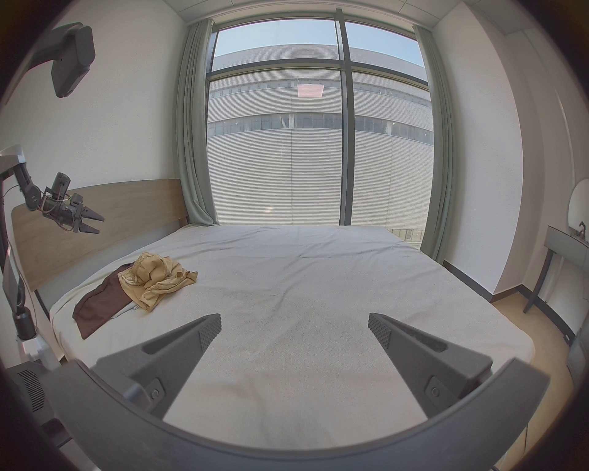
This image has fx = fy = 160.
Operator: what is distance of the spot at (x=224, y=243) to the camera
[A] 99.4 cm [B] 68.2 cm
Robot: A
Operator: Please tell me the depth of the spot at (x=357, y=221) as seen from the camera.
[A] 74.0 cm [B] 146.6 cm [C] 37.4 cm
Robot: B
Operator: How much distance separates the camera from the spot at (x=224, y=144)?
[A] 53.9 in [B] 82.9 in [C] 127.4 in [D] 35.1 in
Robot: A
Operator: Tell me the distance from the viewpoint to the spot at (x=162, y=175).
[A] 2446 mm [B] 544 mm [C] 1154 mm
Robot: C
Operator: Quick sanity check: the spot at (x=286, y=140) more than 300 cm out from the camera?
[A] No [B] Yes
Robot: A
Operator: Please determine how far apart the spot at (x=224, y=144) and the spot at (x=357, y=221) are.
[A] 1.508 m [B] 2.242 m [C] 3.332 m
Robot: A
